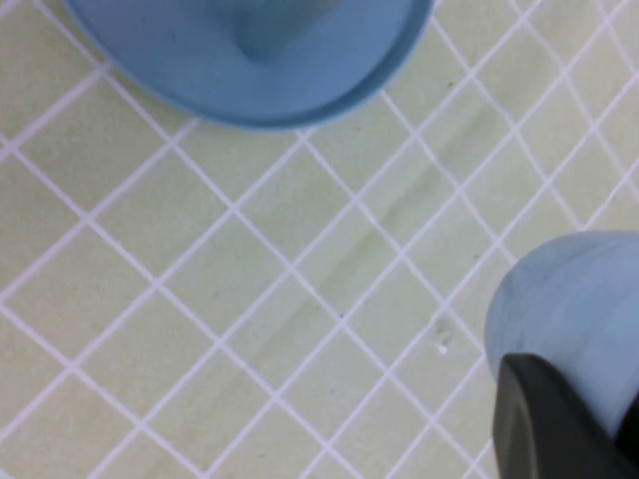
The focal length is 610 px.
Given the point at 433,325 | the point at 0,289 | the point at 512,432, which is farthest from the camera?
the point at 433,325

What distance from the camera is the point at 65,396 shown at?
27.0 cm

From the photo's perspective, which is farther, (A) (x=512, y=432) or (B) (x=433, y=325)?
(B) (x=433, y=325)

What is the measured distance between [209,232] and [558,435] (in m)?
0.233

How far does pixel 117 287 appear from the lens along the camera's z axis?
0.919 feet

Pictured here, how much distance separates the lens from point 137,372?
0.925 ft

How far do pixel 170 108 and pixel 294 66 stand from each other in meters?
0.066

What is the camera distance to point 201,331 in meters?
0.294

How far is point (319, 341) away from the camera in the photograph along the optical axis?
318 millimetres

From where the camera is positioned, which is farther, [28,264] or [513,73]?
[513,73]

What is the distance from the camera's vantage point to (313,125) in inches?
12.25

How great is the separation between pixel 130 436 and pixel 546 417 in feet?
0.767

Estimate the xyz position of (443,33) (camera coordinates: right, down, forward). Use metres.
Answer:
(0.071, -0.123, 0.355)

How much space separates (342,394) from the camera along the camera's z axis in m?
0.323

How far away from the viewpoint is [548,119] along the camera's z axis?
383 mm

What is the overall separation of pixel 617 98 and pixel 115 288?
13.27 inches

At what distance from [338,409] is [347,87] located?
0.559 feet

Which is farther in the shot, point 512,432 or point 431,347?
point 431,347

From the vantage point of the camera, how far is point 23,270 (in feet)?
0.870

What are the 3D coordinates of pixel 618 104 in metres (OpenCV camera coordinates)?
(0.196, -0.093, 0.405)

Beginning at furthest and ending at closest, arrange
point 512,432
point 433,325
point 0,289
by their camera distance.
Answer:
1. point 433,325
2. point 0,289
3. point 512,432

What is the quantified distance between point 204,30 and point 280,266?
121 mm

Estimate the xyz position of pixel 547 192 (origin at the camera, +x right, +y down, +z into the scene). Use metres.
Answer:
(0.141, -0.033, 0.382)
